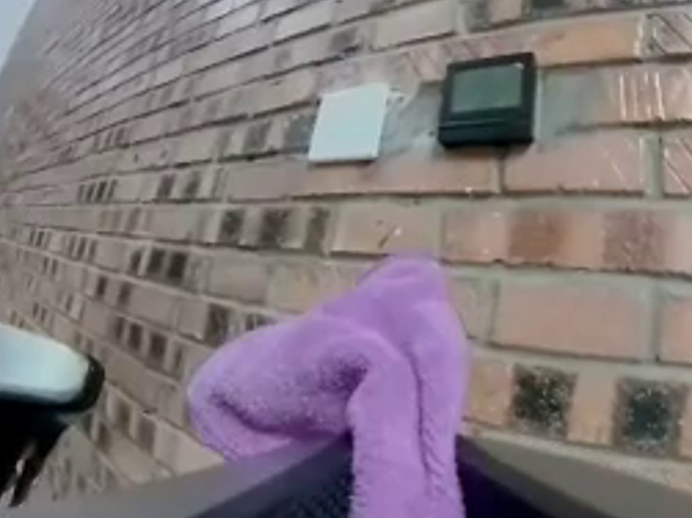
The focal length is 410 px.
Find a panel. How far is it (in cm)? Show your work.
Position in the image: (492, 103)
Edges: (442, 100), (536, 100)
Size in the image = 536 − 442 = 94 px
True size ≈ 8.7 cm
Distance from the camera = focal length × true size ÷ size in the image = 410 × 8.7 ÷ 94 = 37.9 cm
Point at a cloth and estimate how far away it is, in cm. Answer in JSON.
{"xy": [346, 365], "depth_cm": 10.7}
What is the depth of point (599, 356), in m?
0.28
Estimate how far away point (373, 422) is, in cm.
9.7
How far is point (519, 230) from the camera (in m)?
0.33
